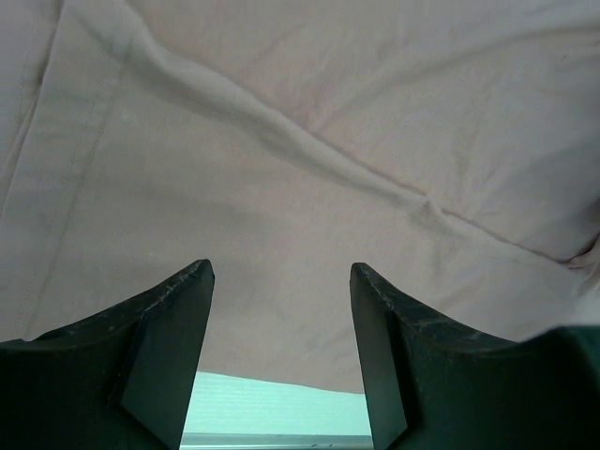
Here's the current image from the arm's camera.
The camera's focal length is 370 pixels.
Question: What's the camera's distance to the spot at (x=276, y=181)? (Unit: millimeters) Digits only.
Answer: 207

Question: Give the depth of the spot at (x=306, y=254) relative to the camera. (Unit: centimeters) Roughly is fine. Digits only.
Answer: 23

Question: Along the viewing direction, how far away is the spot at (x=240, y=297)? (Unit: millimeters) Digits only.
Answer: 227

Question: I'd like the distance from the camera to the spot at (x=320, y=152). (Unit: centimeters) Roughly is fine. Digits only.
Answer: 20

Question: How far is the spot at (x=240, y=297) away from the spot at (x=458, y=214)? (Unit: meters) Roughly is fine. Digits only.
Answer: 0.16

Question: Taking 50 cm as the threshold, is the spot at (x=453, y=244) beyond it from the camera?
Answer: No

